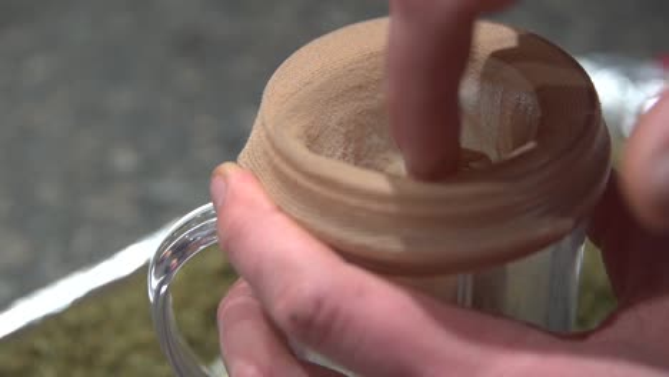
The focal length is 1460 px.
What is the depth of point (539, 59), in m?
0.361
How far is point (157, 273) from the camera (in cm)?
39.3
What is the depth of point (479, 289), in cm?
35.1
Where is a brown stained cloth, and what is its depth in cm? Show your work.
Position in the image: (459, 210)
Edges: (245, 150), (608, 156)
Size in pixels = sqrt((608 - 245)**2 + (156 - 150)**2) = 363 px
Physical size ~ 8.5 cm
Distance from the camera = focal length * physical size / size in pixels = 1460 * 8.5 / 363 = 34.2 cm
